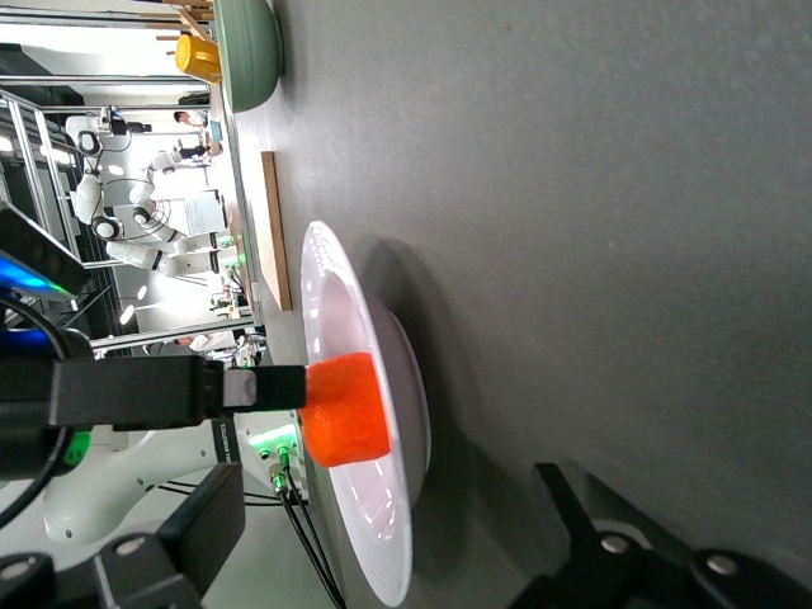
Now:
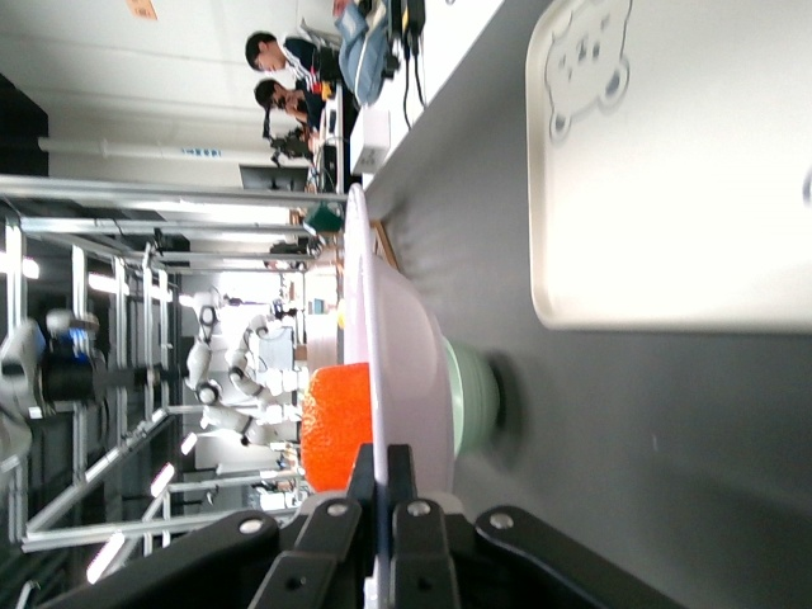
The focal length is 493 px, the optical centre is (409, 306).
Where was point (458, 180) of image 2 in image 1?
out of view
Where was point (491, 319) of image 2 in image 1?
out of view
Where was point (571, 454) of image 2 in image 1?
[305, 21]
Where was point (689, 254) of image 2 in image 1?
out of view
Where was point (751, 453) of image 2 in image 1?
out of view
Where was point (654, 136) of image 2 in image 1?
out of view
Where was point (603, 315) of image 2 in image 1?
out of view
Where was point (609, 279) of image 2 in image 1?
out of view
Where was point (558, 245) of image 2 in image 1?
out of view
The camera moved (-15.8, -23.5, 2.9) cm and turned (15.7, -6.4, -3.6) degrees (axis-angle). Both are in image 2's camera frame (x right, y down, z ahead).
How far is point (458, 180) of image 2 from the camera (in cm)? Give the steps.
Match in image 1: out of view, so can't triangulate
Depth ≈ 64.8 cm
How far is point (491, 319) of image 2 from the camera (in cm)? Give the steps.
Match in image 1: out of view, so can't triangulate
Depth ≈ 55.3 cm
